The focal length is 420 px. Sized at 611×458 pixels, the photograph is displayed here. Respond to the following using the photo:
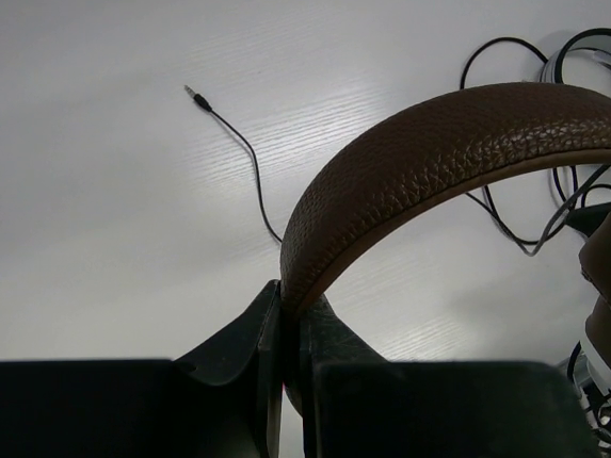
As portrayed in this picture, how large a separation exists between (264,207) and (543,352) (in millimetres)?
371

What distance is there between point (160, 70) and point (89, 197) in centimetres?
14.2

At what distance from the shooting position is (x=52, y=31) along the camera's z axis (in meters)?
0.396

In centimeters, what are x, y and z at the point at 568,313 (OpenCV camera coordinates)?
(32.2, 10.4, 49.9)

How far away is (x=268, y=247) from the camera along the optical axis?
1.385 ft

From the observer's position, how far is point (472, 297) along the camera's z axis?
1.544 ft

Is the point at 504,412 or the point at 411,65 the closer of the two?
the point at 504,412

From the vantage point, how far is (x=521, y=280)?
19.20 inches

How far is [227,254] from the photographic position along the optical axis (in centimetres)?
41.2

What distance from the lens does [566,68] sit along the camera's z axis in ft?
1.724

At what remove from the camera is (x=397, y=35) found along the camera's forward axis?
481 mm

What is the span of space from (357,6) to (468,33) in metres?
0.142

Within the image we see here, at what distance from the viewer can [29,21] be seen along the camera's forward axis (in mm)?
392

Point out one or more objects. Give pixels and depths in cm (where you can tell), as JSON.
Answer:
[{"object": "thin cable", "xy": [194, 95]}, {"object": "headband", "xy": [446, 141], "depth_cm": 9.1}]

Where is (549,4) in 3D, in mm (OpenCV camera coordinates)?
(314, -288, 537)

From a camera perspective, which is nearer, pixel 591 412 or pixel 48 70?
pixel 48 70

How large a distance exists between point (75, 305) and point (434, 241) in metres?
0.369

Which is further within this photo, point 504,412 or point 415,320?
point 415,320
